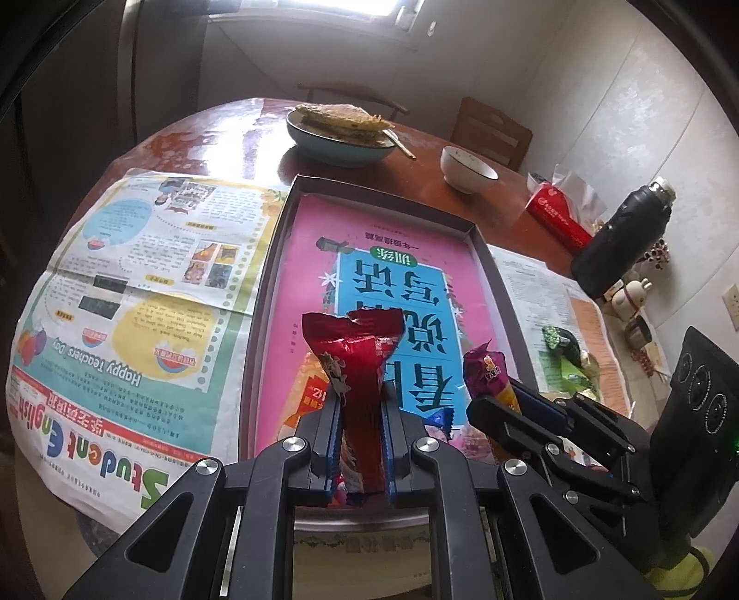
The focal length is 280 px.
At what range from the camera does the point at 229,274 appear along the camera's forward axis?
227 millimetres

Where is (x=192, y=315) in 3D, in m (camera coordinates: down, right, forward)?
(-0.001, -0.135, 0.196)

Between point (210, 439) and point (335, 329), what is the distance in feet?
0.41

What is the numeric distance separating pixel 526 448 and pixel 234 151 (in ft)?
1.56

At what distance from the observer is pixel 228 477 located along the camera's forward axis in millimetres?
65

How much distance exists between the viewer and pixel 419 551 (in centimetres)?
14.7

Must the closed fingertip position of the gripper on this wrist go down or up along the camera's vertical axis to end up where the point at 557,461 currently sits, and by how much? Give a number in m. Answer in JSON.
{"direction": "down", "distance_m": 0.027}

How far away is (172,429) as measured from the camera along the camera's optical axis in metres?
0.15

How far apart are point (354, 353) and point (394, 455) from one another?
0.04m

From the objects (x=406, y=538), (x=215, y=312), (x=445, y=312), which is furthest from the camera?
(x=445, y=312)

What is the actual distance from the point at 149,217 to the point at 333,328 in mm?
278

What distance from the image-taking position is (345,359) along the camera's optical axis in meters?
0.10

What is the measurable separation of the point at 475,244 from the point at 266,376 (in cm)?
27.8

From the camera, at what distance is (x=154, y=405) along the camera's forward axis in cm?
14.9

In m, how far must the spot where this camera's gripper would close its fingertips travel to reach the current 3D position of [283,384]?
0.07

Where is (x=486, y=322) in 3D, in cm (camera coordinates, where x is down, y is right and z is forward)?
(0.7, 12.6, 27.5)

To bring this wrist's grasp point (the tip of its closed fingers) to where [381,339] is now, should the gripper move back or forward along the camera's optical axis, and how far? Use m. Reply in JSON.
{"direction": "back", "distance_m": 0.023}

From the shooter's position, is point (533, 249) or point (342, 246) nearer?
point (342, 246)

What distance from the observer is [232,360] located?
189 millimetres

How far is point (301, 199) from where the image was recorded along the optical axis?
277 mm

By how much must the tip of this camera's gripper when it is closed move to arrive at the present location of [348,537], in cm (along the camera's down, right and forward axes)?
(10.9, -1.0, 1.3)

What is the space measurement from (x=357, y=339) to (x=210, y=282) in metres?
0.17

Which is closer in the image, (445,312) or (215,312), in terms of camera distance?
(215,312)

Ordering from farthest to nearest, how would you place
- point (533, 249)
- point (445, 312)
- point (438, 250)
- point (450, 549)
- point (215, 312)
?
point (533, 249), point (438, 250), point (445, 312), point (215, 312), point (450, 549)

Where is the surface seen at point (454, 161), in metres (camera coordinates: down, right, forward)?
(-0.264, 0.155, 0.418)

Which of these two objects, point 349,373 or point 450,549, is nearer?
point 450,549

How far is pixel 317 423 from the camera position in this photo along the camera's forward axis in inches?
3.64
